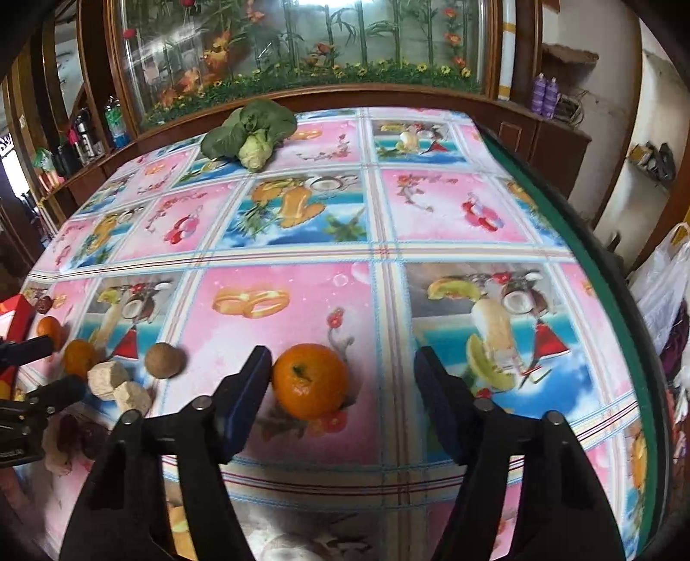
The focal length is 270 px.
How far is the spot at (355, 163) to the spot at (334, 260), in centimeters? It comes to 16.9 centimeters.
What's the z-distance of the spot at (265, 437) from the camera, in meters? The camera is 0.112 meters from the spot at (265, 437).
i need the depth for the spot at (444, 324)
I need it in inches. 5.8 inches or so.
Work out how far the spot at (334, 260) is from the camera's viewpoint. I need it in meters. Roughly 0.186 meters from the viewpoint.
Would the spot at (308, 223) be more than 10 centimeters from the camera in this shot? yes
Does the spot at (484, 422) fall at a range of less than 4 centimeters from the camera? no
